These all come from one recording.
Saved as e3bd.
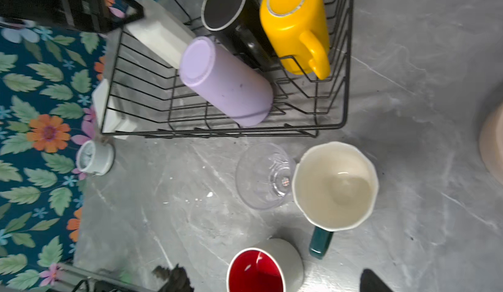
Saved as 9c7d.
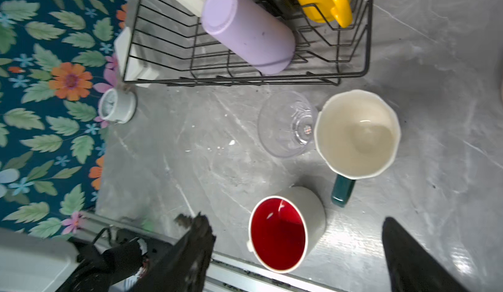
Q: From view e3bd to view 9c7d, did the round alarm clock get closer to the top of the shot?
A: Yes.
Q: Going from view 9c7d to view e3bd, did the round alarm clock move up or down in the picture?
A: Down.
